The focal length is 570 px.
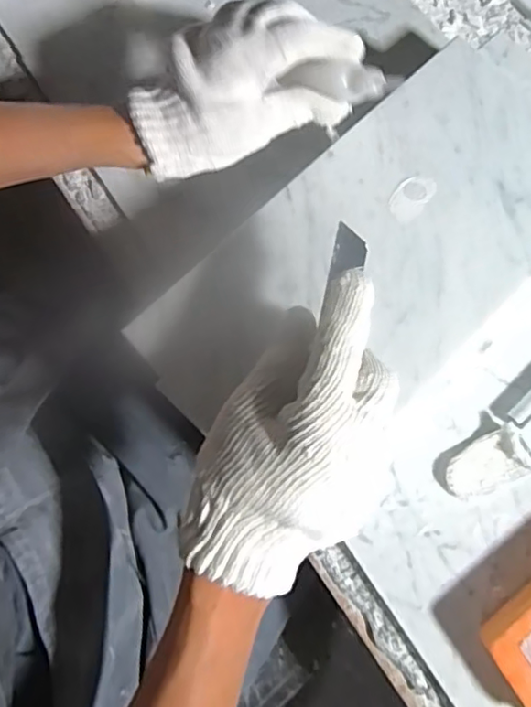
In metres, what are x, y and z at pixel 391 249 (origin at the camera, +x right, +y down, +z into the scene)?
(0.079, -0.067, 0.350)

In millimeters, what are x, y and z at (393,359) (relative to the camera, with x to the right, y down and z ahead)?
(75, 0, 339)

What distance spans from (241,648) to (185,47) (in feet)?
1.040

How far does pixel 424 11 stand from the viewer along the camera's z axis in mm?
447

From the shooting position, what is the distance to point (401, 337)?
1.117 ft

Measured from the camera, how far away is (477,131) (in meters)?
0.353

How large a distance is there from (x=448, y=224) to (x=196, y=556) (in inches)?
9.10

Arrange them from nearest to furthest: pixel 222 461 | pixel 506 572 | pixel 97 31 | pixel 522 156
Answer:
pixel 222 461 → pixel 522 156 → pixel 506 572 → pixel 97 31

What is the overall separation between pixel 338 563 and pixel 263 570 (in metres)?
0.140

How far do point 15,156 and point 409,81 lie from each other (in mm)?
256

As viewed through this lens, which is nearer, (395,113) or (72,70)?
(395,113)

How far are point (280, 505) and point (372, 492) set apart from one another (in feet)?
0.470

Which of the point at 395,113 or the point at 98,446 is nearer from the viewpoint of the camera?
the point at 395,113

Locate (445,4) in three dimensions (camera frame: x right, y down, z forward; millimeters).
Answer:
(161, -313, 447)

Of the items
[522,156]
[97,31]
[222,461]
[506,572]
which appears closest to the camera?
[222,461]

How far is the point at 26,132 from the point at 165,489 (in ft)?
0.914

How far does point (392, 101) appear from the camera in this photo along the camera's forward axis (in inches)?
14.14

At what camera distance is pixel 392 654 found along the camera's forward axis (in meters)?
0.417

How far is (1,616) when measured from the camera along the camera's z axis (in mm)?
356

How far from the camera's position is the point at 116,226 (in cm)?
45.6

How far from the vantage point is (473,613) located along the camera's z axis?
1.301 feet

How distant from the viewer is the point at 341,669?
1233 millimetres

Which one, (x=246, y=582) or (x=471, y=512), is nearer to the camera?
(x=246, y=582)
